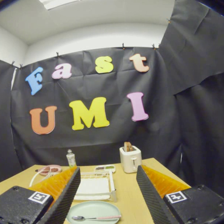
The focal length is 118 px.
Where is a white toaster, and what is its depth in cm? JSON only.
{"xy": [130, 159], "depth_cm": 70.3}
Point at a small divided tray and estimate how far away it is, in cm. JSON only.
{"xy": [105, 167], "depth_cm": 82.7}
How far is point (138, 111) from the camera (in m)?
1.08
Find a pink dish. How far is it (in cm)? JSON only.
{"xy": [50, 169], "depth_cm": 80.2}
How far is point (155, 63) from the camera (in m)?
1.09
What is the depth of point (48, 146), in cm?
103.1
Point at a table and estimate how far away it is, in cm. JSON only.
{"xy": [134, 207], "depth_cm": 32.2}
